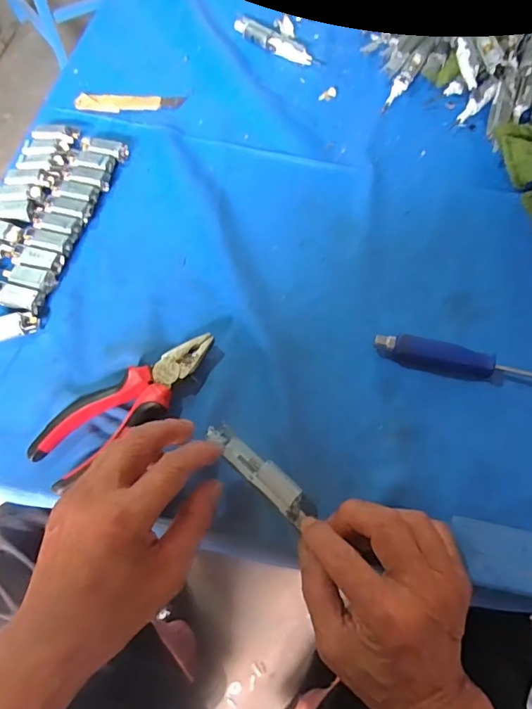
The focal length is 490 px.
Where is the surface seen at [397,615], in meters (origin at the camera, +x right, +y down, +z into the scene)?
(0.073, 0.146, 0.274)

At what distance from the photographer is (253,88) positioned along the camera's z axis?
536 mm

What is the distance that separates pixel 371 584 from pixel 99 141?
0.461 metres

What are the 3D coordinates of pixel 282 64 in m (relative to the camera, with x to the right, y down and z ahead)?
(0.019, -0.327, 0.551)

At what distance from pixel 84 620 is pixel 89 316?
9.42 inches

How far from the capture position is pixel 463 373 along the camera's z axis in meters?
0.380

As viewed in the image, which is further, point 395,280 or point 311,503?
point 395,280

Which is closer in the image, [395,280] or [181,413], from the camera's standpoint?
[181,413]

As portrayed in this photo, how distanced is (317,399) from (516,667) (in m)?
0.347

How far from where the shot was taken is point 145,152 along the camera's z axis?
0.496 meters

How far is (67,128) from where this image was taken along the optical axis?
19.87 inches

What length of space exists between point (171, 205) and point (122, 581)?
1.095ft

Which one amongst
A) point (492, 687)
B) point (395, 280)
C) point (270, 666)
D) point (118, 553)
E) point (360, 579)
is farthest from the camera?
point (270, 666)

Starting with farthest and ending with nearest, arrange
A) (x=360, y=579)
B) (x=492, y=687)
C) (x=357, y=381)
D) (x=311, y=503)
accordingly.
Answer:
(x=492, y=687) → (x=357, y=381) → (x=311, y=503) → (x=360, y=579)

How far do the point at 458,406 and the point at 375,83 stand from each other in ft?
1.202

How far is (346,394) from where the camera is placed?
0.379m

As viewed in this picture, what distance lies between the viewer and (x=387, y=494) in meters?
0.349

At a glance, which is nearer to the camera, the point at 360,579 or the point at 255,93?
the point at 360,579

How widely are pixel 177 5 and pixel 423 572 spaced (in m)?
0.663

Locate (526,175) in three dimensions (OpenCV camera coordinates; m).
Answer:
(0.238, -0.164, 0.449)

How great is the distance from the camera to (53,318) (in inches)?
16.41

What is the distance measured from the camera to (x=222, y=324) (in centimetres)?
41.1

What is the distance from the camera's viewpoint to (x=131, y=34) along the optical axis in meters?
0.576
